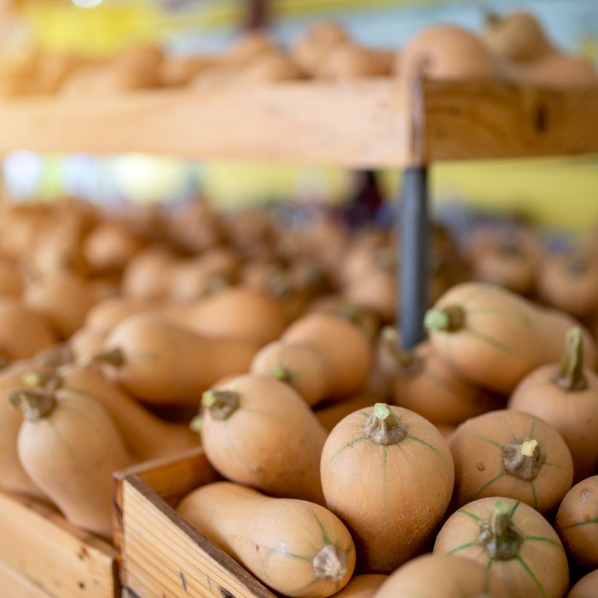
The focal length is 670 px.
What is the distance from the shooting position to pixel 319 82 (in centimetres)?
101

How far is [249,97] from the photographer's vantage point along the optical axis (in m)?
1.01

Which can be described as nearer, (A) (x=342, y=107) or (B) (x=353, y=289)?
(A) (x=342, y=107)

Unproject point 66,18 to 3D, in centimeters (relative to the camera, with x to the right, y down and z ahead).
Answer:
(-214, -258, 618)

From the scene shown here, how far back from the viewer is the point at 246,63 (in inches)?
61.7

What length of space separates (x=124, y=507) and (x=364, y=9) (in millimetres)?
3901

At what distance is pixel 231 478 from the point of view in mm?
783

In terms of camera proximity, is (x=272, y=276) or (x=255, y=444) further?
(x=272, y=276)

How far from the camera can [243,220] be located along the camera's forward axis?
222 centimetres

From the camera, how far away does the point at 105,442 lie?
2.73 ft

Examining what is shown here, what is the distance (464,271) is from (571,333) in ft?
2.35

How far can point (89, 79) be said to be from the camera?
1.54 metres

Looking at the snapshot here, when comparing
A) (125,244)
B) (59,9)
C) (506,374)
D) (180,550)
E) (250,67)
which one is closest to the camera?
(180,550)

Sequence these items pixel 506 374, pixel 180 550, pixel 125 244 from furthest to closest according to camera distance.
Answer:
pixel 125 244, pixel 506 374, pixel 180 550

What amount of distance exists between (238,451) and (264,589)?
7.6 inches

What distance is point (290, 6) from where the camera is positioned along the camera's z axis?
4.40 metres

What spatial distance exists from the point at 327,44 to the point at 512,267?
616 millimetres

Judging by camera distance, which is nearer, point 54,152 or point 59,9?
point 54,152

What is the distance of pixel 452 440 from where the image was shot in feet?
2.35

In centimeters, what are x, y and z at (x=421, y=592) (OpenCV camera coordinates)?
(8, 20, 45)

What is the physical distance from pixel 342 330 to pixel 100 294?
69cm

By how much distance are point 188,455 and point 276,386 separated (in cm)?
14

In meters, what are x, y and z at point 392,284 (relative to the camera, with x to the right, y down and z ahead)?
(0.19, -0.03, 1.35)
